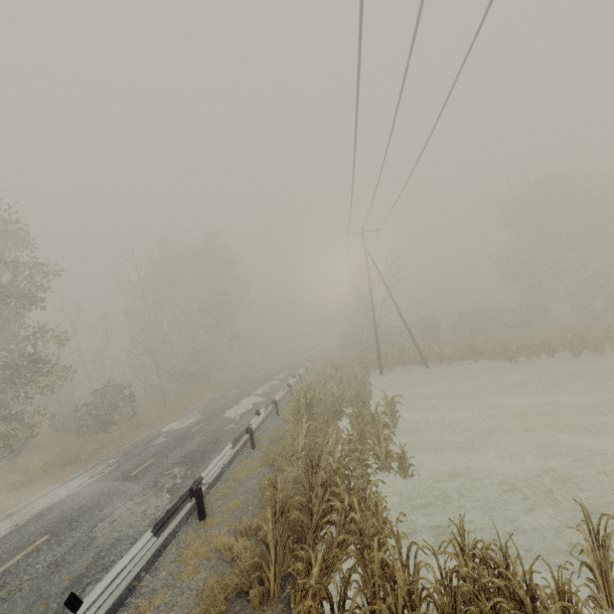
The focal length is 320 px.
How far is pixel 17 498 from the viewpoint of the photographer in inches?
495

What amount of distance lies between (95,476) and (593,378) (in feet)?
77.7

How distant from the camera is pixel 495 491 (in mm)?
8625

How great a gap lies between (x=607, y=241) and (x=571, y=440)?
33.9m

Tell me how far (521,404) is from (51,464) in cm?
2365

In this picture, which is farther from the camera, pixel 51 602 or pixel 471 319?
pixel 471 319

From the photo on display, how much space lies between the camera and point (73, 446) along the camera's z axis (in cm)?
1828

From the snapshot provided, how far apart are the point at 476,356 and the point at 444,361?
286 centimetres

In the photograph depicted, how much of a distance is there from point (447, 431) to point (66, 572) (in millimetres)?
12927

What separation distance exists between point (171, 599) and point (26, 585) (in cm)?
353

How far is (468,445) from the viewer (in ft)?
38.6

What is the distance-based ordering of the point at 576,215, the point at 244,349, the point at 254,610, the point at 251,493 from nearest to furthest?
the point at 254,610 < the point at 251,493 < the point at 576,215 < the point at 244,349

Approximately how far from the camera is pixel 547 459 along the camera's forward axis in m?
9.83

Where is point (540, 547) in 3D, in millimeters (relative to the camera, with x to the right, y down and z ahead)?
(4721, 4885, 6461)

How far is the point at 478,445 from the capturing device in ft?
38.1

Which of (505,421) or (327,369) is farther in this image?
(327,369)

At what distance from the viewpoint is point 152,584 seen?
21.2 feet

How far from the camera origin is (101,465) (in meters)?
14.4

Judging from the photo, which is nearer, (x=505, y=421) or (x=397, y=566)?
(x=397, y=566)

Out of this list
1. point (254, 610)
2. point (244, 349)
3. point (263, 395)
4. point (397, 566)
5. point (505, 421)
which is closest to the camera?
point (397, 566)

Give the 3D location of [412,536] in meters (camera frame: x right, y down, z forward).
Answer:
(2.44, 5.36, 7.38)
